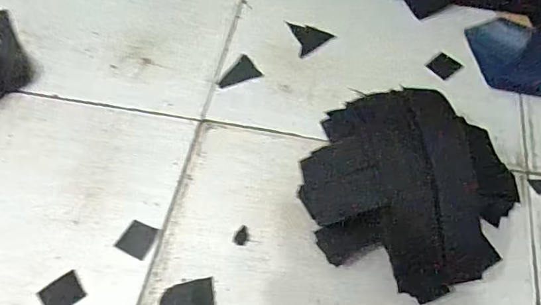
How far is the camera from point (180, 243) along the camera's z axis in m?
0.490

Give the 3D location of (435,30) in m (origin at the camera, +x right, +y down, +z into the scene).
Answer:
(0.232, -0.172, 0.631)

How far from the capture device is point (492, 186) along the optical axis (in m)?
0.480

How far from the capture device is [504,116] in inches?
21.94

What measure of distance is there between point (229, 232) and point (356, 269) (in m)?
0.142

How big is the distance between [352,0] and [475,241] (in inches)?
14.75

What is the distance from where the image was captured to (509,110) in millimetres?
561

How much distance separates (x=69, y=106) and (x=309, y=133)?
316 millimetres

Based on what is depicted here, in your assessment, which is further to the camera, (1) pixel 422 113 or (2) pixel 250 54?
(2) pixel 250 54

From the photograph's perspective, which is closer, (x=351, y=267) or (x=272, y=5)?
(x=351, y=267)

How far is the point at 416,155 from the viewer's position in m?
0.489

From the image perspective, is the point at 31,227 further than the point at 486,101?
No

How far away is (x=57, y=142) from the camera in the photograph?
56.1 centimetres

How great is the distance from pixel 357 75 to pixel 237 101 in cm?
16.2

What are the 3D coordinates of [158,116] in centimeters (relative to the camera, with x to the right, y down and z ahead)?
(-14.4, -4.7, 57.9)

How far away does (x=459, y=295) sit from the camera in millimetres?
451

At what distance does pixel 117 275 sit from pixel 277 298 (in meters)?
0.171

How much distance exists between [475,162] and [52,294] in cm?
46.5

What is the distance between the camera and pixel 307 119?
0.565 meters

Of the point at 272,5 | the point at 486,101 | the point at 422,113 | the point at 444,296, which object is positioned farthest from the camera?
the point at 272,5

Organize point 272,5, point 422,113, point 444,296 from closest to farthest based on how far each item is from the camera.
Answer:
point 444,296 → point 422,113 → point 272,5

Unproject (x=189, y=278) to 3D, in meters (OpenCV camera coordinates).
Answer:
(-0.085, 0.132, 0.469)

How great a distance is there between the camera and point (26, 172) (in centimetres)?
53.7
